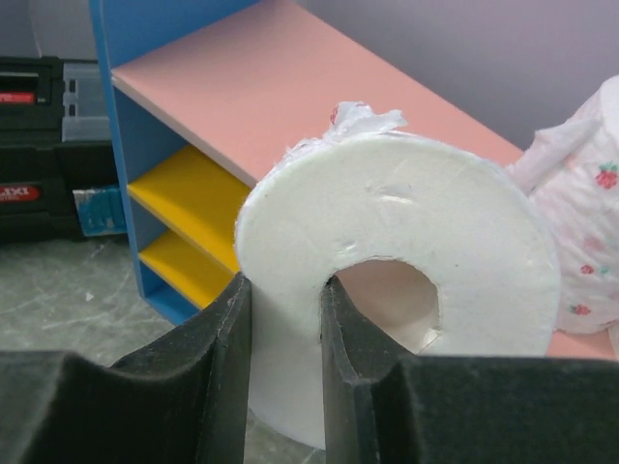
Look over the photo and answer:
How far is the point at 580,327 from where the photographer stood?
10.33 inches

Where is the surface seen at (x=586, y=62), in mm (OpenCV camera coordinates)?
(242, -148, 365)

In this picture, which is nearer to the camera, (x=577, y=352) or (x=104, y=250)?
(x=577, y=352)

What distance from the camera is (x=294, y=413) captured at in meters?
0.145

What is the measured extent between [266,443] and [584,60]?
22.08 inches

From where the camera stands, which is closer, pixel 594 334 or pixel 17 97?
pixel 594 334

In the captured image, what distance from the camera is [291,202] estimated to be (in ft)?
0.405

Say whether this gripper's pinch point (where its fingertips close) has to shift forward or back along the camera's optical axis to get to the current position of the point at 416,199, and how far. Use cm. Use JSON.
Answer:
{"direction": "back", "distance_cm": 2.9}

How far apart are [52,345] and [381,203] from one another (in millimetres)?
591

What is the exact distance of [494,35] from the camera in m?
0.386

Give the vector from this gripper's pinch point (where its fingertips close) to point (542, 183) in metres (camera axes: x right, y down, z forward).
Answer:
(0.138, -0.045, 0.086)

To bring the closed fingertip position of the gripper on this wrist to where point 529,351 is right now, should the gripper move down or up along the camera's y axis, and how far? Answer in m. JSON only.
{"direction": "down", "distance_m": 0.020}

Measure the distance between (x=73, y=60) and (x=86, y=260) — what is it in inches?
11.28

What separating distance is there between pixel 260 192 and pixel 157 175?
1.059ft

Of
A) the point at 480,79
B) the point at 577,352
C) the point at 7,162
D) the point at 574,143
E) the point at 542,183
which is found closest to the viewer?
the point at 574,143

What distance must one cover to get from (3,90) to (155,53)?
32.9cm

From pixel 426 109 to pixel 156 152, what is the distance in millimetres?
255

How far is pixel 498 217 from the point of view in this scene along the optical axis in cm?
12.1

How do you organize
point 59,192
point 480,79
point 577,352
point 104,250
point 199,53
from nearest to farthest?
1. point 577,352
2. point 199,53
3. point 480,79
4. point 59,192
5. point 104,250

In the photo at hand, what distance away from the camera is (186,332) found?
9.2cm

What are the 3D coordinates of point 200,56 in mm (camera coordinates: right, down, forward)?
(-85, -137, 325)

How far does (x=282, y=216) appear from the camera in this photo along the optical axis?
0.410ft

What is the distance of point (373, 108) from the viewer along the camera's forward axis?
1.128 feet

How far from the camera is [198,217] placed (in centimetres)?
40.0

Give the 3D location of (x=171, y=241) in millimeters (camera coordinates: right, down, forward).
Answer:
(-174, 12, 527)

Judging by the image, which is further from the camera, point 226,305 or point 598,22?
point 598,22

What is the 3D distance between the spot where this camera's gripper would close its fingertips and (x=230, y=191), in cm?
29.2
